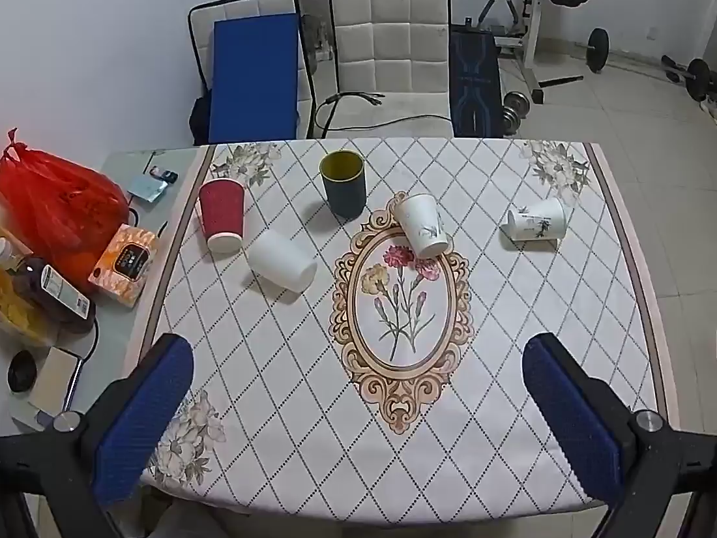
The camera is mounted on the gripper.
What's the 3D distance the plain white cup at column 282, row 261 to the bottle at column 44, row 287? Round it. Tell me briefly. Somewhere around 42 cm.
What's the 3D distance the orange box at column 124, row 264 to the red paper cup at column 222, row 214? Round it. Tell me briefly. Somewhere around 22 cm.
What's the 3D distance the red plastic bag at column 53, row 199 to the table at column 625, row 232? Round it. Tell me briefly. Somewhere around 110 cm.
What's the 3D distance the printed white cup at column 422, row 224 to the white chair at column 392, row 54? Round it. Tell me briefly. Somewhere around 94 cm.
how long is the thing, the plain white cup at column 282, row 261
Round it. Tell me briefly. 12 cm.
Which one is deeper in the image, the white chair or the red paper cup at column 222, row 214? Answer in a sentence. The white chair sits farther back.
